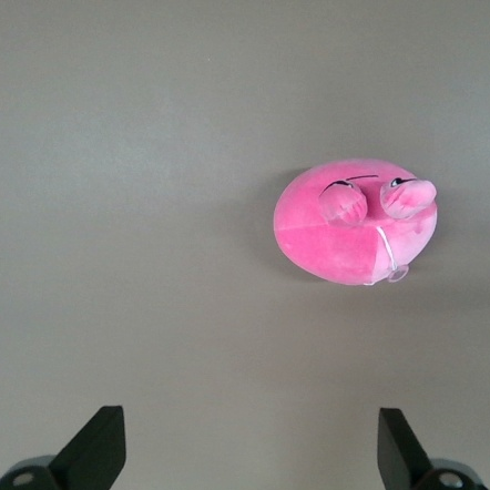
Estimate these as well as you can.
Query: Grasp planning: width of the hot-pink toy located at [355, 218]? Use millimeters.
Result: ~178 mm
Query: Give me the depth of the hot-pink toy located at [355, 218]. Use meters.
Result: ~0.395 m
